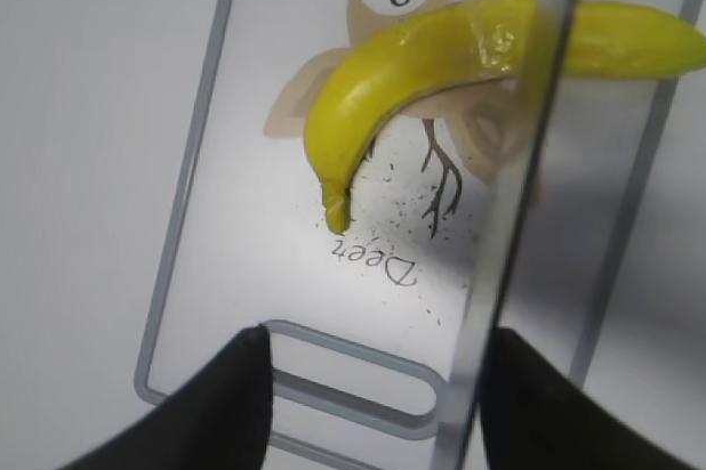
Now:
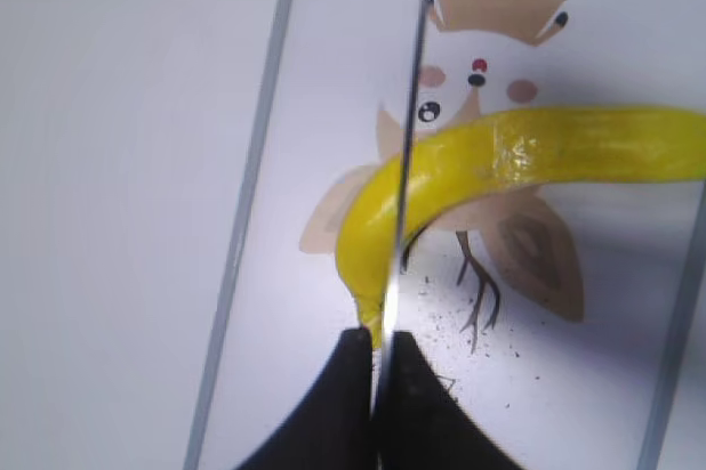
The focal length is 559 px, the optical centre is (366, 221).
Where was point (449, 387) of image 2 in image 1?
[408, 269]
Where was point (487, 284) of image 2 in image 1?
[450, 171]
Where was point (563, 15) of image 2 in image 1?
out of view
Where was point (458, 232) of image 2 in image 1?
[425, 119]
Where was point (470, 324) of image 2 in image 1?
[431, 210]
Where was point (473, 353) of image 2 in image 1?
[433, 236]
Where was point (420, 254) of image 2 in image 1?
[387, 142]
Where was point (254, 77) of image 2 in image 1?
out of view
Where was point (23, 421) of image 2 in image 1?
out of view
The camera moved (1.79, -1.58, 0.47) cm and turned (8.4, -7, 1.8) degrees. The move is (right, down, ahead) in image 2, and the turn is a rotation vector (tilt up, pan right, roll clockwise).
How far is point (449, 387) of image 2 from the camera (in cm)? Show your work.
Match in image 1: (408, 269)
Lens distortion: small
Without the rotation = (408, 269) rotated by (-8.4, 7, -1.8) degrees = (483, 352)
Disparity in y = 352 - 387 = -35 px
Pixels from centre = 352 - 221 = 131 px
Depth = (focal length * move down - pixels from centre * move ahead) / disparity = (559 * (-1.58) - 131 * 0.47) / (-35) = (-883.22 - 61.57) / (-35) = -944.79 / (-35) = 27.0 cm
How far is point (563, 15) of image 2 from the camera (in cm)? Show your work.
Match in image 1: out of view, so can't triangulate
Estimated depth ~ 26.0 cm
